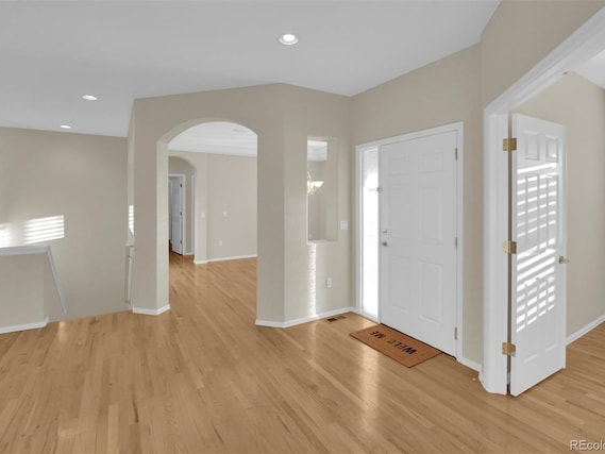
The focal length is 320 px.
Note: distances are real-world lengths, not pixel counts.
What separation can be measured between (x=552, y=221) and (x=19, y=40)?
4.45 m

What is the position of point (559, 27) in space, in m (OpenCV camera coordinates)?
(1.14, -0.88, 1.41)

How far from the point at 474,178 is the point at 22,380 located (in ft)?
12.9

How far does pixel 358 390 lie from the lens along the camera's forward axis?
91.1 inches

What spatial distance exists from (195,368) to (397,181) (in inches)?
103

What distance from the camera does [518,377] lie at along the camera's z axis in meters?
2.25

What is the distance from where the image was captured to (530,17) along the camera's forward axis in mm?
1671

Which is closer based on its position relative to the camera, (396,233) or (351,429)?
(351,429)

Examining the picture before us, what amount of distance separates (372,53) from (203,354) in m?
3.08

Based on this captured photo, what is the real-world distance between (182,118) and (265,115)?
1.05 meters

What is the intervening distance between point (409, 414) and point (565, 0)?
2.32 meters

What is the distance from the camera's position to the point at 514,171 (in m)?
2.19

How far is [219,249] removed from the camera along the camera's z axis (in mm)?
7753

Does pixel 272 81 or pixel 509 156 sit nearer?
pixel 509 156

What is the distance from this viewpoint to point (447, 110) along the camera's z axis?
2.82 meters

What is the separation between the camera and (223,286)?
5.30m

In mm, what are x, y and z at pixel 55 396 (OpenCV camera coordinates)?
(-1753, 1200, 2223)

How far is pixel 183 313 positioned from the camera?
397cm

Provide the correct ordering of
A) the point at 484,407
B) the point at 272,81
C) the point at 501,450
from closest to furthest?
the point at 501,450
the point at 484,407
the point at 272,81

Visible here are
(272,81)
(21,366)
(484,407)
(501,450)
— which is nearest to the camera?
(501,450)

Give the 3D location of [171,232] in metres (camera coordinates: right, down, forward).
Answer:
(-3.95, 0.16, 9.48)

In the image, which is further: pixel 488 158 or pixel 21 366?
pixel 21 366

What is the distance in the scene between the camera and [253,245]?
8165 millimetres
